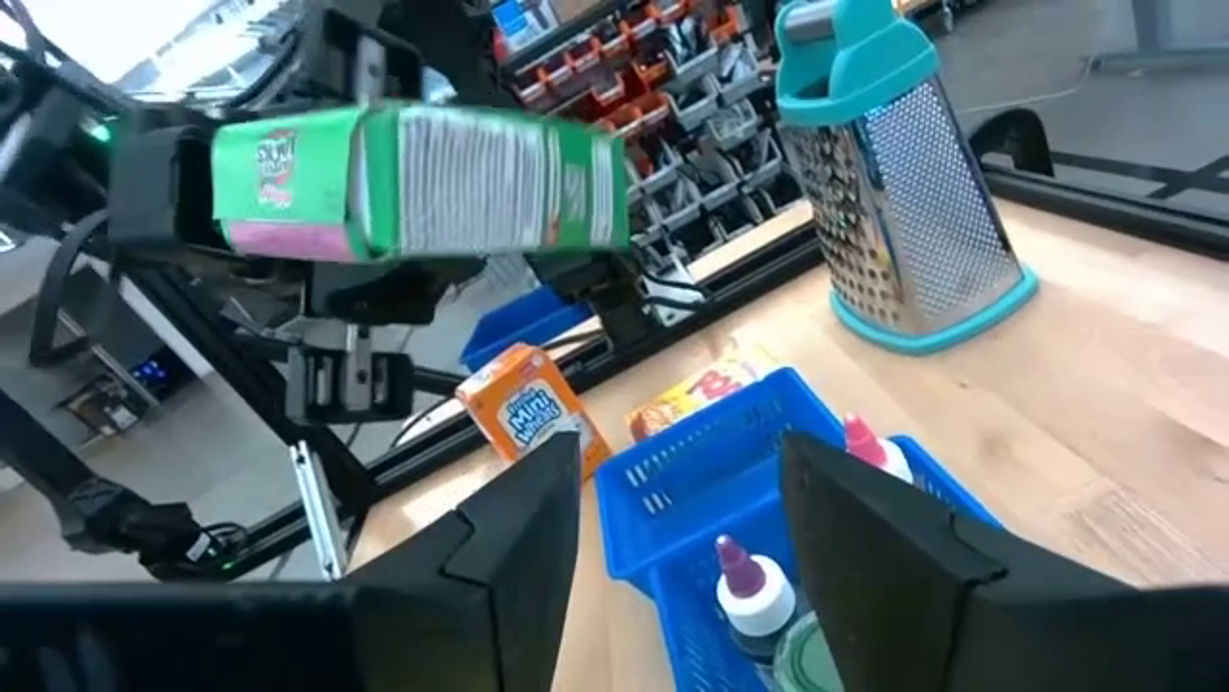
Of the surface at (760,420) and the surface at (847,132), the surface at (760,420) is lower.
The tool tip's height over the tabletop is 23.0cm.
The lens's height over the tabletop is 29.4cm.
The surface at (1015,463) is 0.0cm above the tabletop.
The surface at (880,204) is 11.2cm above the tabletop.
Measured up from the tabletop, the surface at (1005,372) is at 0.0cm.
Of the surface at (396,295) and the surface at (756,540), the surface at (756,540) is lower.
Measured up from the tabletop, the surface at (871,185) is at 12.6cm.
